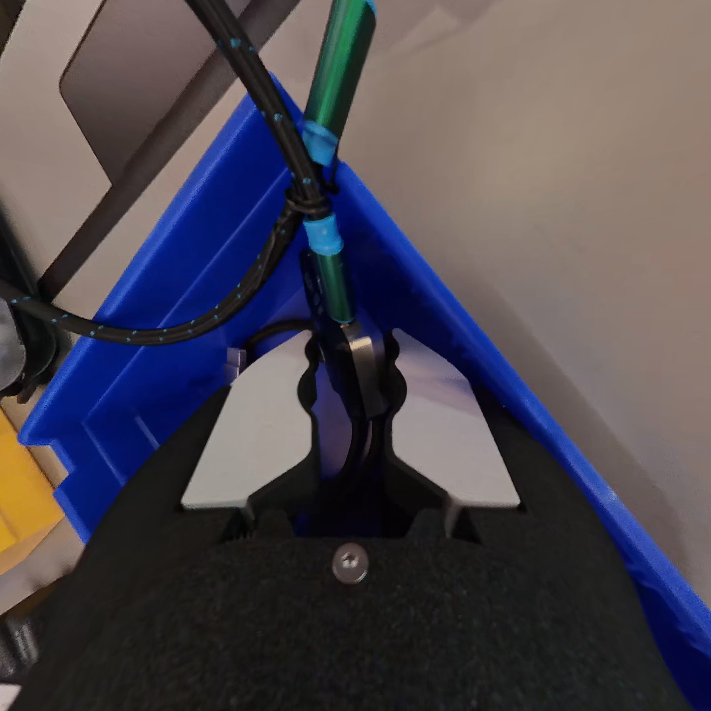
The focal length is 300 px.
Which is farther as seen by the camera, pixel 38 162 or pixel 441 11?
pixel 38 162

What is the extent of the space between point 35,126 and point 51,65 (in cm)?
5.1

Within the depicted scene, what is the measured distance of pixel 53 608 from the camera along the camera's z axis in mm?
380

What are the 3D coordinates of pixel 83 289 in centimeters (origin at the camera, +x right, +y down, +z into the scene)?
(-25.0, -6.1, 27.3)

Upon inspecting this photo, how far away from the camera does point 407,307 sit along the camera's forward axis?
0.399ft

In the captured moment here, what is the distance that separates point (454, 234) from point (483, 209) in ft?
0.060

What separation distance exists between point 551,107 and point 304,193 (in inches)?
5.77

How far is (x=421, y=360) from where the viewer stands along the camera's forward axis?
0.105m

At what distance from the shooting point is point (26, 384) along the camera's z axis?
11.12 inches

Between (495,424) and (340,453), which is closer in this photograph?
(495,424)

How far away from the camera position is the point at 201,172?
10.4 centimetres

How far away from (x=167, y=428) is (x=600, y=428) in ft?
0.866

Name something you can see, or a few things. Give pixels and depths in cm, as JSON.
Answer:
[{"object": "green plug", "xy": [336, 292], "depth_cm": 9.9}, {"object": "blue bin", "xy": [215, 246], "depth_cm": 12.9}]

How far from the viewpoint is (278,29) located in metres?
0.179

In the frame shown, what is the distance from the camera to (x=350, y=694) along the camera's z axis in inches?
1.45

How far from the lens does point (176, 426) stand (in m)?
0.209

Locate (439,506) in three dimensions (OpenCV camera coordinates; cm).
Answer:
(1.8, 3.2, 6.4)

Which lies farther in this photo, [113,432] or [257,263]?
[113,432]
